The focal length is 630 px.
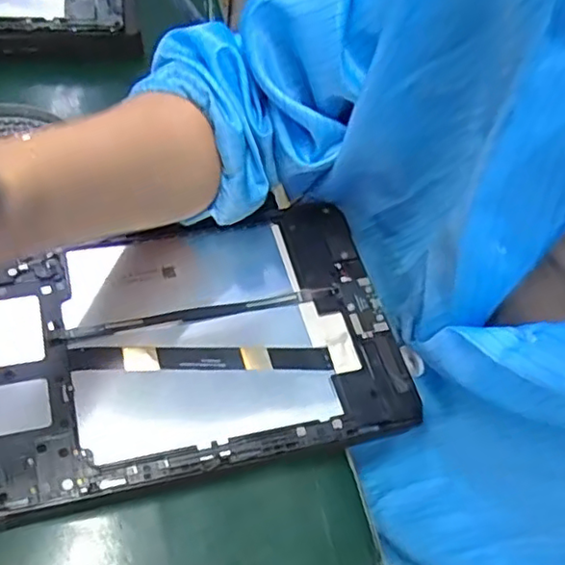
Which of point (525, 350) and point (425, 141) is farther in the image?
point (425, 141)

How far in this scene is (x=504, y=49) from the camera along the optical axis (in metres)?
0.271

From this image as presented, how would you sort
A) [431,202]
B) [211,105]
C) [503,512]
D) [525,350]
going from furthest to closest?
[431,202], [211,105], [503,512], [525,350]

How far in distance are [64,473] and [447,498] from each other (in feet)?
0.623

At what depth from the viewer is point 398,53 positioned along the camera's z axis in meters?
0.293

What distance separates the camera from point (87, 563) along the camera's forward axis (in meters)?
0.295

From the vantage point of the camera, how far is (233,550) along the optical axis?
30.9 centimetres

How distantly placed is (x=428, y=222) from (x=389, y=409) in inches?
4.43

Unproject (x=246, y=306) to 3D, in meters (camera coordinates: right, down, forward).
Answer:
(-0.021, 0.015, 0.366)

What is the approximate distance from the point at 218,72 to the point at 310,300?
13.7 centimetres

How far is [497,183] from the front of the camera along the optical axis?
24.6 cm

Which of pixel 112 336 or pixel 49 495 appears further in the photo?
pixel 112 336

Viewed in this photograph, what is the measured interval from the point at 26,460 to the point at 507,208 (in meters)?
0.245

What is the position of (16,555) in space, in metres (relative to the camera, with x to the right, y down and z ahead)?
(-0.135, 0.139, 0.301)

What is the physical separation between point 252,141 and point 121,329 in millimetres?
127

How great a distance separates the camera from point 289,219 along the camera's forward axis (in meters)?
0.401

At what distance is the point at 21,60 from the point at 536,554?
466 mm

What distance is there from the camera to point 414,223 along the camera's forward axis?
1.253ft

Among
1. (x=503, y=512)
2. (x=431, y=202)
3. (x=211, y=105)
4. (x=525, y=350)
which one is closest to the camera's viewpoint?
(x=525, y=350)

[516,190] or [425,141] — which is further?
[425,141]

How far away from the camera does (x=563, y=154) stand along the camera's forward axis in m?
0.224

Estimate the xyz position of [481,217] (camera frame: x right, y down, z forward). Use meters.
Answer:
(0.079, -0.025, 0.256)

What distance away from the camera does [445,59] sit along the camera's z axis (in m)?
0.296
